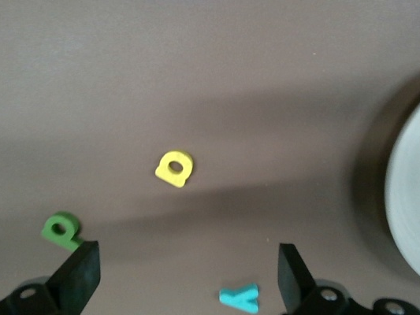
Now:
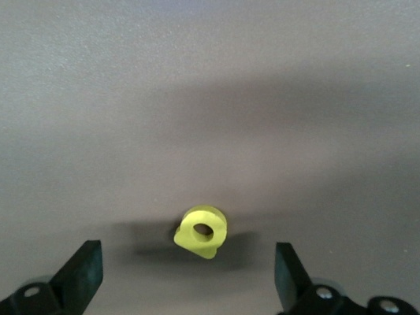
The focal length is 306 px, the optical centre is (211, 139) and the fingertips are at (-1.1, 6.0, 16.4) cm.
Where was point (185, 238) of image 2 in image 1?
[163, 171]
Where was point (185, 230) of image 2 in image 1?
[163, 165]
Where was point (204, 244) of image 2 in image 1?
[176, 176]
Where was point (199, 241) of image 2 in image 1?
[173, 174]
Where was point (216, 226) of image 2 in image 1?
[185, 163]
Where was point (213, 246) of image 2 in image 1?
[183, 177]
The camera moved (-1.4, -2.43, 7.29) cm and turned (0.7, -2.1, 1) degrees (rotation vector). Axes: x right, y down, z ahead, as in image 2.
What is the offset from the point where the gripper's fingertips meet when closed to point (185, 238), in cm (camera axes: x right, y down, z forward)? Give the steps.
In image 1: (163, 171)
Lens distortion: small
With the camera's turn undone = (163, 171) rotated by (-0.7, 2.1, -1) degrees = (175, 175)
Disparity in y = 175 - 238 = -63 px
Pixels from centre = 175 - 139 = 36 px
Depth = (focal length * move down - pixels from centre * move ahead) / disparity = (306 * (-2.43) - 36 * 7.29) / (-63) = (-743.58 - 262.44) / (-63) = -1006.02 / (-63) = 16.0 cm
Right of the camera = (x - centre x) * depth / focal length = (185 - 211) * 16.0 / 306 = -1.4 cm
Down from the camera = (y - centre y) * depth / focal length = (238 - 139) * 16.0 / 306 = 5.2 cm
Offset = (right, down, depth) - fingertips = (-1.4, 5.2, 16.0) - (-1.1, 6.0, 16.4) = (-0.3, -0.8, -0.4) cm
Between the fingers? yes
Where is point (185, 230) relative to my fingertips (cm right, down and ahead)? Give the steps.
In image 1: (163, 165)
Lens distortion: small
With the camera's turn undone = (163, 165) rotated by (-0.7, 2.1, -1) degrees = (175, 169)
Disparity in y = 169 - 230 = -61 px
Pixels from centre = 169 - 139 = 30 px
Depth = (focal length * move down - pixels from centre * move ahead) / disparity = (306 * (-2.43) - 30 * 7.29) / (-61) = (-743.58 - 218.7) / (-61) = -962.28 / (-61) = 15.8 cm
Right of the camera = (x - centre x) * depth / focal length = (185 - 211) * 15.8 / 306 = -1.3 cm
Down from the camera = (y - centre y) * depth / focal length = (230 - 139) * 15.8 / 306 = 4.7 cm
Offset = (right, down, depth) - fingertips = (-1.3, 4.7, 15.8) - (-1.1, 6.0, 16.4) = (-0.2, -1.3, -0.6) cm
Between the fingers? maybe
